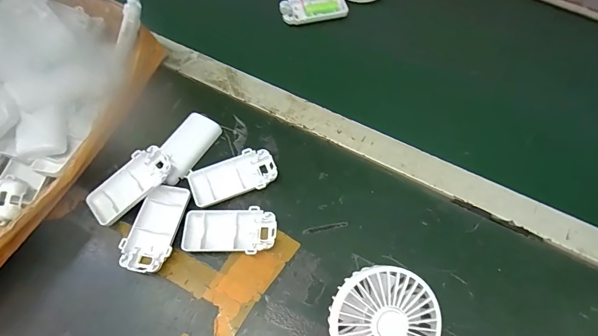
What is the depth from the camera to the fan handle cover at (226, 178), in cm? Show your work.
Edges: (190, 190), (274, 162)
Actual span across the view ≈ 10.3 cm
Span in pixels = √((274 − 190)² + (190 − 162)²) = 89 px
Focal length ≈ 350 px
Distance = focal length × actual span ÷ span in pixels = 350 × 10.3 ÷ 89 = 40.5 cm
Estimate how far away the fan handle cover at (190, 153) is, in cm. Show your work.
Edges: (216, 122), (165, 183)
Actual span across the view ≈ 9.4 cm
Span in pixels = √((216 − 165)² + (183 − 122)²) = 80 px
Distance = focal length × actual span ÷ span in pixels = 350 × 9.4 ÷ 80 = 41.1 cm
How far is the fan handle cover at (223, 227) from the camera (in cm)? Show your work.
Edges: (183, 228), (277, 233)
Actual span across the view ≈ 10.1 cm
Span in pixels = √((277 − 183)² + (233 − 228)²) = 94 px
Distance = focal length × actual span ÷ span in pixels = 350 × 10.1 ÷ 94 = 37.6 cm
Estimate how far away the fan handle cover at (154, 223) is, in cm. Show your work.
Edges: (175, 187), (133, 271)
Actual span across the view ≈ 10.1 cm
Span in pixels = √((175 − 133)² + (271 − 187)²) = 94 px
Distance = focal length × actual span ÷ span in pixels = 350 × 10.1 ÷ 94 = 37.6 cm
